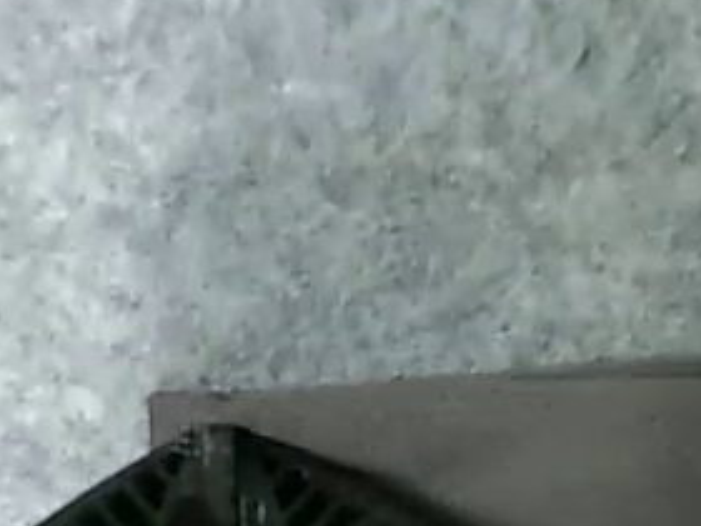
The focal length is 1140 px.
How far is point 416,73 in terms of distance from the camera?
0.117m

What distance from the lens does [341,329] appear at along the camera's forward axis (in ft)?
0.401

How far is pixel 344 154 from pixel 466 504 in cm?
4.0

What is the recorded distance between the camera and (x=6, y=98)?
0.115m

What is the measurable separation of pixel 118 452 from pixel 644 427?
56 mm

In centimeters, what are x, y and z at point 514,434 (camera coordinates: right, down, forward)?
(1.7, 1.8, 12.1)

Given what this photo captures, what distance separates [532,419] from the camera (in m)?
0.120

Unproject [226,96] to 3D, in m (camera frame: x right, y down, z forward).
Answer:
(-0.013, -0.017, 0.116)

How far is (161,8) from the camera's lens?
4.50 inches

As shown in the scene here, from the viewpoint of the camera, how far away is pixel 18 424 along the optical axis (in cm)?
12.2

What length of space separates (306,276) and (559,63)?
0.034 m

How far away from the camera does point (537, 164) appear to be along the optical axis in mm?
120

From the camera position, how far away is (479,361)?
124 mm

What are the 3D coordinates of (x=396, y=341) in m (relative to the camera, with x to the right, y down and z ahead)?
(0.005, 0.008, 0.123)

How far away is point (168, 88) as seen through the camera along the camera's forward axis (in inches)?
4.56

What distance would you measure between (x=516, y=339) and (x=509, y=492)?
0.016 metres

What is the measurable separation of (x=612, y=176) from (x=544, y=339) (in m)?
0.019
